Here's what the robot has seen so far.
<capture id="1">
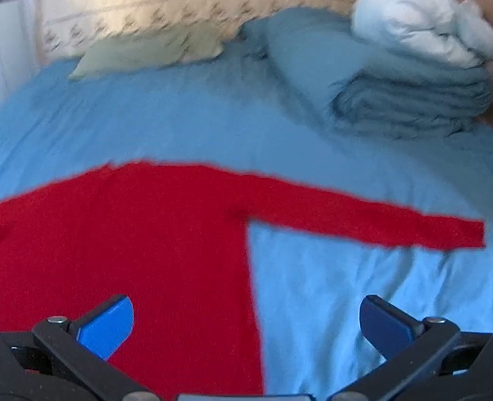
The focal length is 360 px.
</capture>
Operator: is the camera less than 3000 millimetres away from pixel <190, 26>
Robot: Yes
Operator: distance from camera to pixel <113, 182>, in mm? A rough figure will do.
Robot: 684
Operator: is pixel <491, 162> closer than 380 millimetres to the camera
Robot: No
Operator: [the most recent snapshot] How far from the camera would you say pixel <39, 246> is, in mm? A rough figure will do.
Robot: 524
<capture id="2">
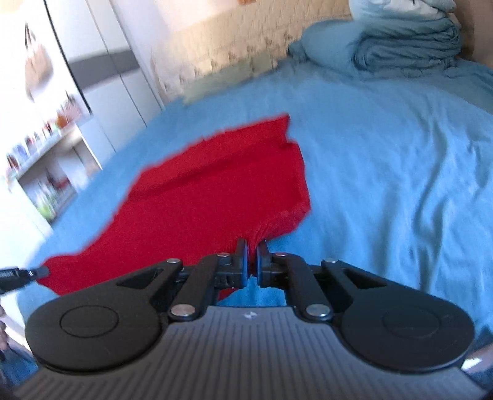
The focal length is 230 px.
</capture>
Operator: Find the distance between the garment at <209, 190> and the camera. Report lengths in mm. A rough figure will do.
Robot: 419
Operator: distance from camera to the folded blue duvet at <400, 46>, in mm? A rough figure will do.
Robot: 501
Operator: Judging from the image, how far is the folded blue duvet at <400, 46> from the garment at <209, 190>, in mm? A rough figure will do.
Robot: 736
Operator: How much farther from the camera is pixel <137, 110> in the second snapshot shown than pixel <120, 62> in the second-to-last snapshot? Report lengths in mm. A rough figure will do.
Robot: 231
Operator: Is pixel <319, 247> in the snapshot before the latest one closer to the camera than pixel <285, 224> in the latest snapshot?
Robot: No
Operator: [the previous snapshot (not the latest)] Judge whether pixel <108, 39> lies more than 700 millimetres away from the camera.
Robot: Yes
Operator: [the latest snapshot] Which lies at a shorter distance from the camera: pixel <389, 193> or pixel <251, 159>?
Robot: pixel <389, 193>
